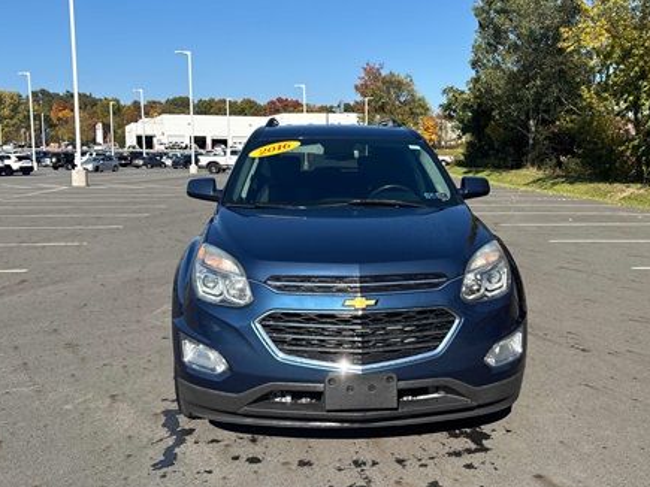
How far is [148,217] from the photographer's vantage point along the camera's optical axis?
16957 millimetres

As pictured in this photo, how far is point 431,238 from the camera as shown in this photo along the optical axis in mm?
3698

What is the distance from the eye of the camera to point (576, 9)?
3106 centimetres

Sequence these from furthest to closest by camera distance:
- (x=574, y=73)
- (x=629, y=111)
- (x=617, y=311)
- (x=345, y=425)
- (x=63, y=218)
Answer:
(x=574, y=73) → (x=629, y=111) → (x=63, y=218) → (x=617, y=311) → (x=345, y=425)

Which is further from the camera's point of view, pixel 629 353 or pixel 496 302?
pixel 629 353

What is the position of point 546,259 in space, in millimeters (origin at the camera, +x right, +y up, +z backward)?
(3419, -242, -10370)

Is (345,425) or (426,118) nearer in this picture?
(345,425)

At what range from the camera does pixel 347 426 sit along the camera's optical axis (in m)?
3.28

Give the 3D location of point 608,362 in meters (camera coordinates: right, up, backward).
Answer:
(2.22, -0.93, -5.23)

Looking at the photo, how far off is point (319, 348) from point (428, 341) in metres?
0.54

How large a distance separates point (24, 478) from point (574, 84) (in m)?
33.3

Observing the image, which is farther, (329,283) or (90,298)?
(90,298)

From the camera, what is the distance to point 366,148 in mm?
5088

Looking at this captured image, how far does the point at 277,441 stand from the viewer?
12.8 feet

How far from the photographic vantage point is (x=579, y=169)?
32.0 meters

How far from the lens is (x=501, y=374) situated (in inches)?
136

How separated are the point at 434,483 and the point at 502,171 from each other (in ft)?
127

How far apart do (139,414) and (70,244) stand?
8547 millimetres

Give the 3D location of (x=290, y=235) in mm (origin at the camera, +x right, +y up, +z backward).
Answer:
(-184, 45, -3731)

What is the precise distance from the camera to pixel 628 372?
4980 millimetres

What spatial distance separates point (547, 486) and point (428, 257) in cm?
127

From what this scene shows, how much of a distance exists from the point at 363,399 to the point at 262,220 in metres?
1.31

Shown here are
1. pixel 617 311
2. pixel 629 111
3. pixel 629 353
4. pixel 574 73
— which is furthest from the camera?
pixel 574 73
